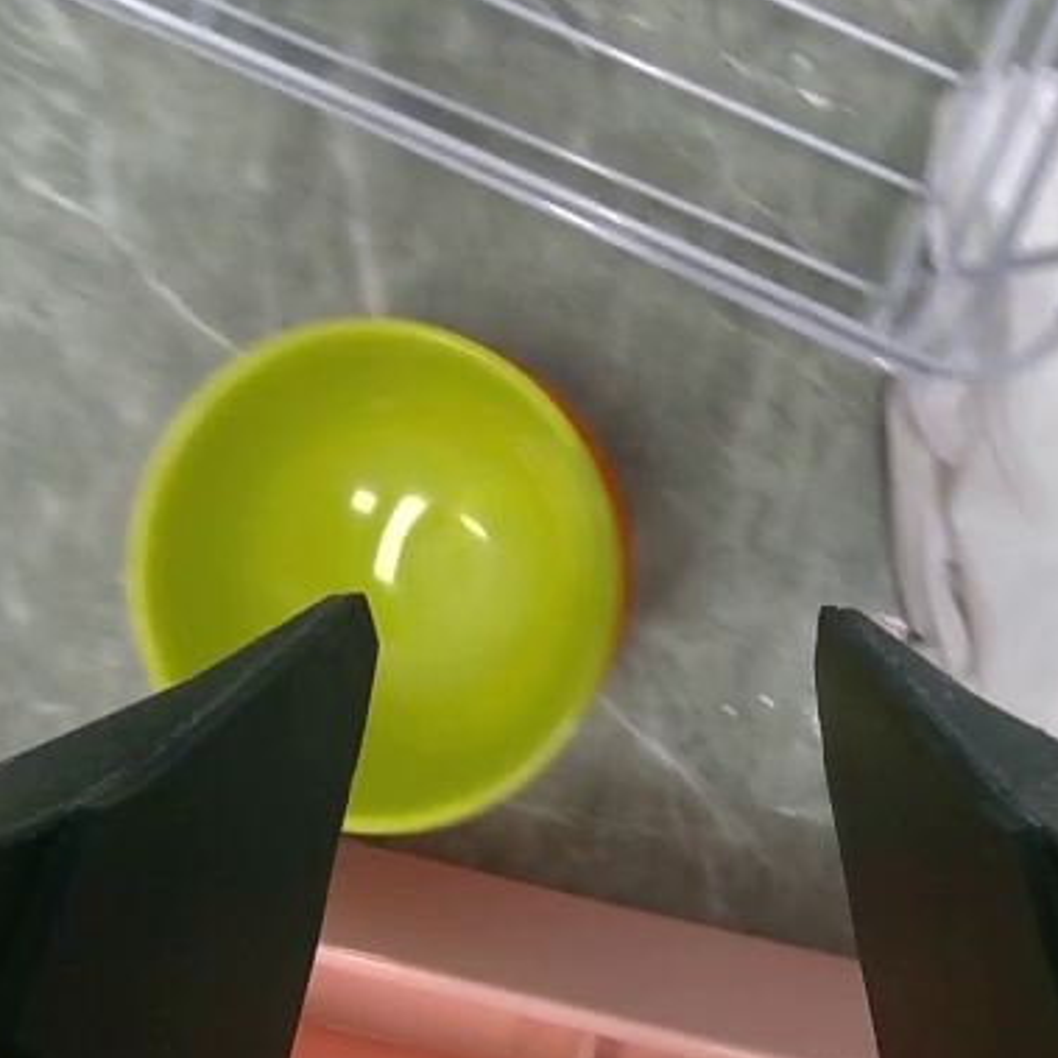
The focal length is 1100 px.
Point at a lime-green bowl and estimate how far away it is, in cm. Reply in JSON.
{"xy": [381, 462], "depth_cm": 27.3}
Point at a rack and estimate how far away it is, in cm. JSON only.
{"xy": [729, 15], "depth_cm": 30.3}
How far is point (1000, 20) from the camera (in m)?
0.30
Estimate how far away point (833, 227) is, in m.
0.30
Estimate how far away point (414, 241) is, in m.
0.31
